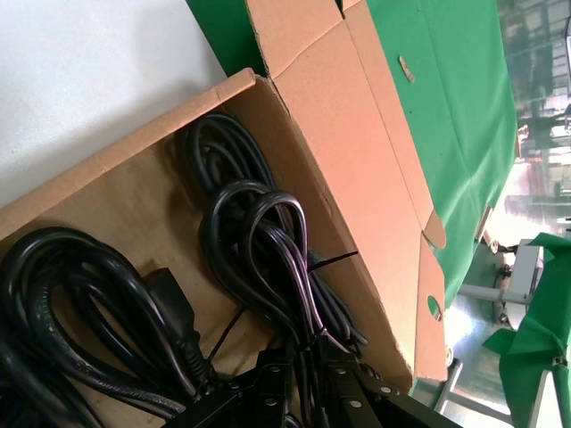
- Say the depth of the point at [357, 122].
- 0.265 meters
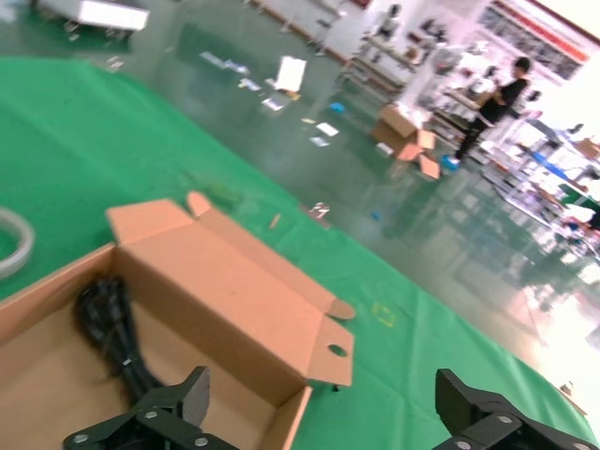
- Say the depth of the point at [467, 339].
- 0.663 meters
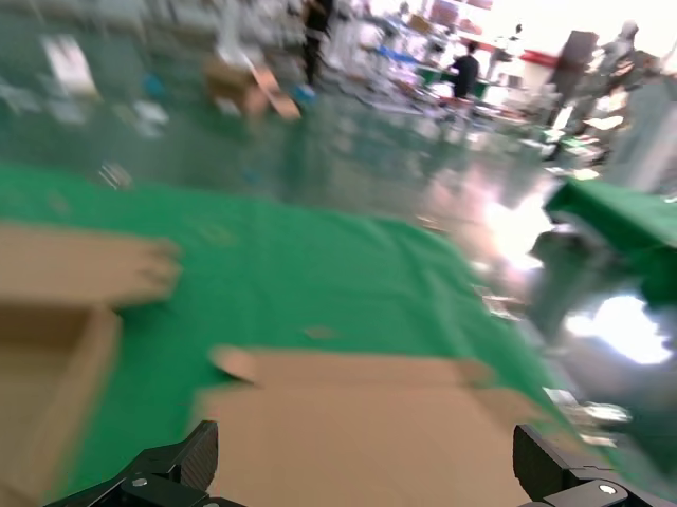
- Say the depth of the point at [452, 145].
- 4.947 meters
